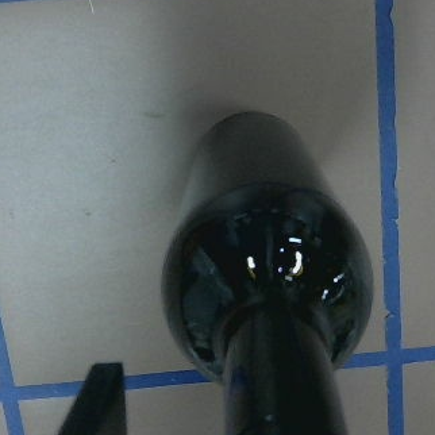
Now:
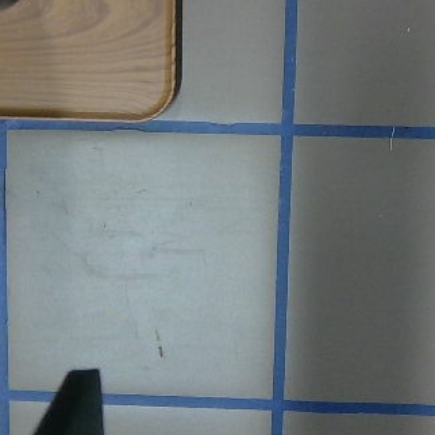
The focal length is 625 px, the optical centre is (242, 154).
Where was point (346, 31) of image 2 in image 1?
out of view
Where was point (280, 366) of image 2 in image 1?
out of view
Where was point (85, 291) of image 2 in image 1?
out of view
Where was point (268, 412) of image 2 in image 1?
out of view
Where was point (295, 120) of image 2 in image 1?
out of view
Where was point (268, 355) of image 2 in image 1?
out of view
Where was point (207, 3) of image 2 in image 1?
out of view
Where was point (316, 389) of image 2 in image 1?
[57, 368]
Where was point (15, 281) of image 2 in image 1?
out of view
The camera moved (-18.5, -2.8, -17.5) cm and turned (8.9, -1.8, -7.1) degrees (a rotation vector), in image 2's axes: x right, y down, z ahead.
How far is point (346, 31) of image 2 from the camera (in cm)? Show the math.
Same point in image 1: out of view, so can't triangulate
Estimated depth ≈ 51.0 cm
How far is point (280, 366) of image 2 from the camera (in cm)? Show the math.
Same point in image 1: out of view, so can't triangulate
Estimated depth ≈ 53.8 cm
